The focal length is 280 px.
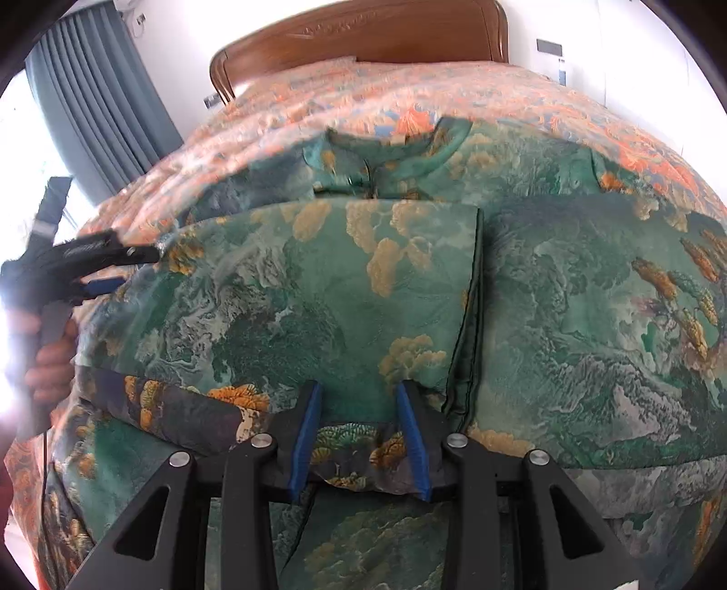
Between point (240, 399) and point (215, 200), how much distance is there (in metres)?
0.195

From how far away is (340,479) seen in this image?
0.097 m

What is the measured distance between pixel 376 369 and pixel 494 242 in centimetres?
8.3

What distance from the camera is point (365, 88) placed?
63.1 centimetres

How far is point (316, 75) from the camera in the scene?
963 mm

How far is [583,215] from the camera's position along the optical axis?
0.105 meters

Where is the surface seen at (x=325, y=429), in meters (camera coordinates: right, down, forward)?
(-0.013, 0.047, 0.105)

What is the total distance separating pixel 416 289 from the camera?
114 mm

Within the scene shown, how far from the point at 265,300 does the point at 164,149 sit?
100.70 inches

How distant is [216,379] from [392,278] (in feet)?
0.331

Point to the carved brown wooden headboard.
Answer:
(363, 36)

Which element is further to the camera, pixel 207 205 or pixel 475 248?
pixel 207 205

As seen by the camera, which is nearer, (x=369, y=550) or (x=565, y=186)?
(x=369, y=550)

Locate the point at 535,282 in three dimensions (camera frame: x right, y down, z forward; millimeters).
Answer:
(74, -13, 100)

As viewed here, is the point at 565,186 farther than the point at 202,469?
Yes

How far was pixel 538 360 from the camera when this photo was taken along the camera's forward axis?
0.086 meters

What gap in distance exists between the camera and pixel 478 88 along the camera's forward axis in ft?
1.451

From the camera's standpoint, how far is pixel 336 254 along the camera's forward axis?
0.129 meters
